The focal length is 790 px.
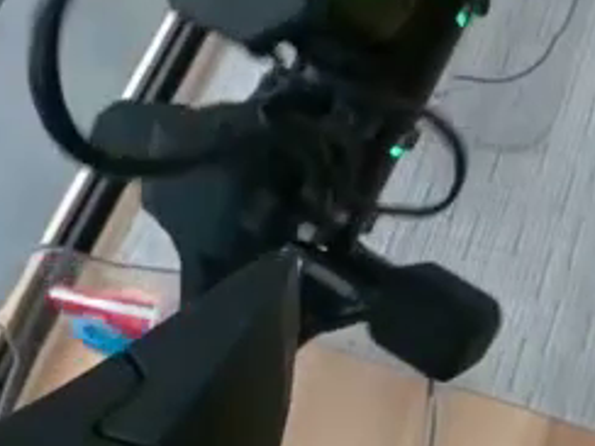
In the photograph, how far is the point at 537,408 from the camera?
43.9 cm

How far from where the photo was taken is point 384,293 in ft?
0.965

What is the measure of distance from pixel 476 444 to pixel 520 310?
0.264ft

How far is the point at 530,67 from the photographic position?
1.690 ft

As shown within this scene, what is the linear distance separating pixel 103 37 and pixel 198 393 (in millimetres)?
1870

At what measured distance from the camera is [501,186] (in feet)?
1.615

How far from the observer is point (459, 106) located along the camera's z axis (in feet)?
1.715

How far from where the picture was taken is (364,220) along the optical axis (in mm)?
311

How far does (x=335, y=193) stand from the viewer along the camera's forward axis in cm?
28.0

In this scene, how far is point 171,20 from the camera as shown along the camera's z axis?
61.7 cm

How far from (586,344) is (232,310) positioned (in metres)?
0.397

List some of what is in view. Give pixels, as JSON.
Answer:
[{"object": "red-wrapped bar", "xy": [103, 308]}]

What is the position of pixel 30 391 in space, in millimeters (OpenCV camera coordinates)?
(-173, 109, 554)

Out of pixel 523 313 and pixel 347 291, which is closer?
pixel 347 291

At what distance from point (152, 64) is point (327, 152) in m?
0.367

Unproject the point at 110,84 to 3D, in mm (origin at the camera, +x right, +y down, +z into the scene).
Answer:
(-403, -307, 1778)

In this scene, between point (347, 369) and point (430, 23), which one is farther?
point (347, 369)
